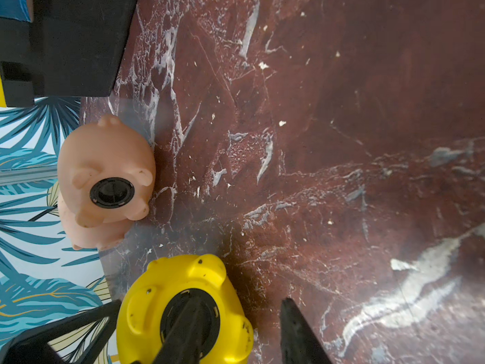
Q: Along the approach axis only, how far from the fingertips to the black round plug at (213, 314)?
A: 4.9 cm
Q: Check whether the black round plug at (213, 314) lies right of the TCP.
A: no
